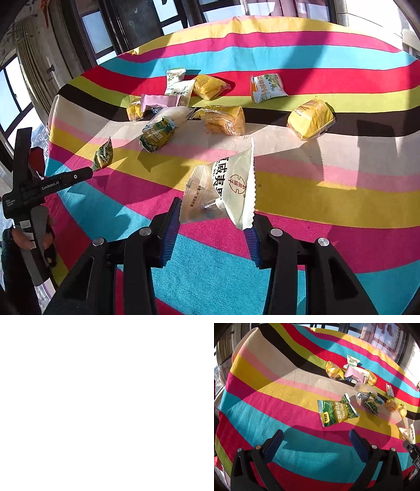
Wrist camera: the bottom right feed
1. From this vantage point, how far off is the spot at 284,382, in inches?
Maybe 7.4 inches.
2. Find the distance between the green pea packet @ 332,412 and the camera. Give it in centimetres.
12.8 centimetres from the camera.
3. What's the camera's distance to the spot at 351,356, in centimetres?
About 24.2 centimetres from the camera.
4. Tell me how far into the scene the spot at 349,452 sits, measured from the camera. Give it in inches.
That's 4.2 inches.
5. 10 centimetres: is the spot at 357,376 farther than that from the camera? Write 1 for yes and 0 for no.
1
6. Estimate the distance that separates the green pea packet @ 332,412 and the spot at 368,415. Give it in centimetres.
They're about 10.0 centimetres apart.
